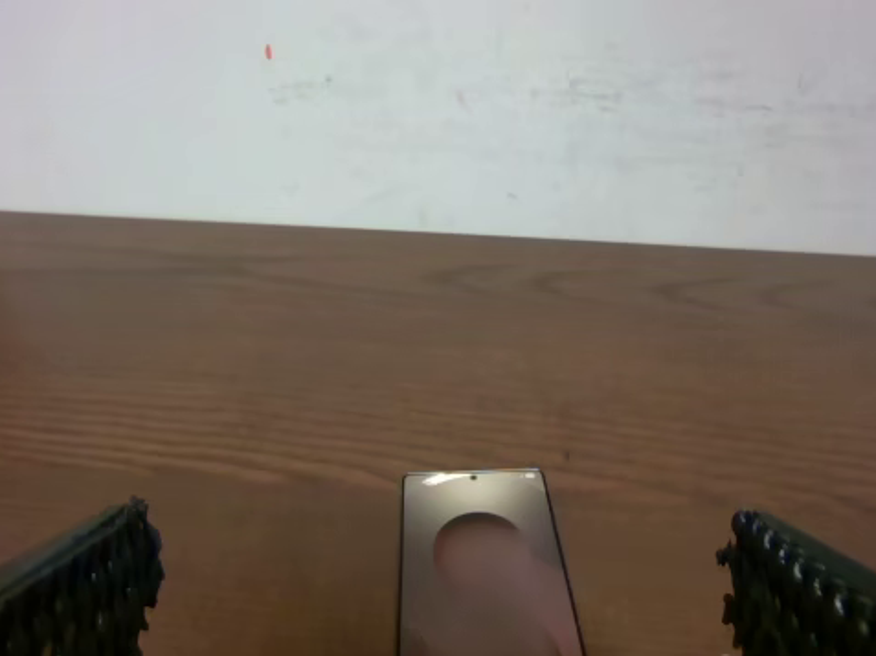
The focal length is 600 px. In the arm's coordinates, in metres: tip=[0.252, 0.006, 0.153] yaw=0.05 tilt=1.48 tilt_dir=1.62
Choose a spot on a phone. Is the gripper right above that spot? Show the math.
Phone: at (485, 599)
Where the gripper would land: below the image
Error right in the image ≈ 0.020 m
Error up in the image ≈ 0.105 m
Image right, in the arm's axes = (cos(yaw), sin(yaw)) = (cos(0.05), sin(0.05)) = (0.999, 0.050)
Image up, in the arm's axes = (-sin(yaw), cos(yaw)) = (-0.050, 0.999)
Move = error right × image right + error up × image up = 0.020 × (0.999, 0.050) + 0.105 × (-0.050, 0.999) = (0.015, 0.106) m
Goal = tip + move = (0.252, 0.006) + (0.015, 0.106) = (0.267, 0.112) m
Length of the move = √(0.015² + 0.106²) = 0.107 m
Lined up (within 0.02 m)? 0.107 ≥ 0.02, so no
